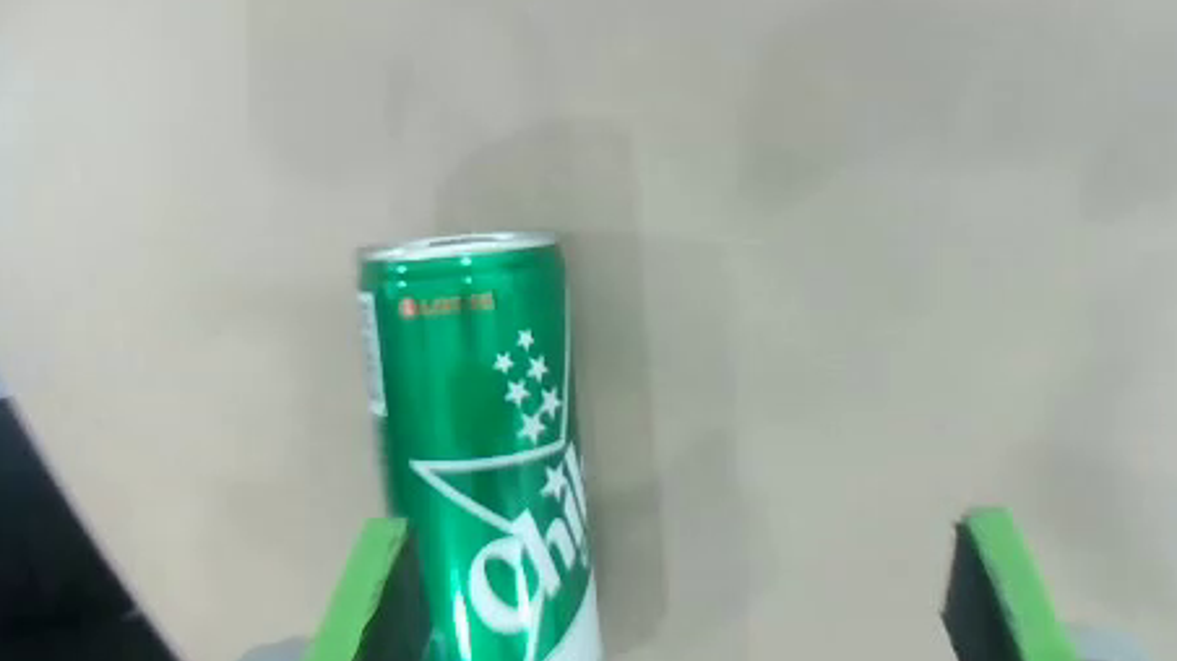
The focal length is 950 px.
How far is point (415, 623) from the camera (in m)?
0.128
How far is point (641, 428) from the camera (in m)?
0.254
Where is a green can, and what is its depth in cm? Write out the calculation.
Location: (462, 313)
Edge pixels: (392, 506), (584, 488)
Apparent size = √((584 - 392)² + (506 - 488)²) = 193 px
Physical size ≈ 4.7 cm
Distance from the camera = focal length · physical size / apparent size = 950 · 4.7 / 193 = 23.1 cm
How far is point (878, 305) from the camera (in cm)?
23.9
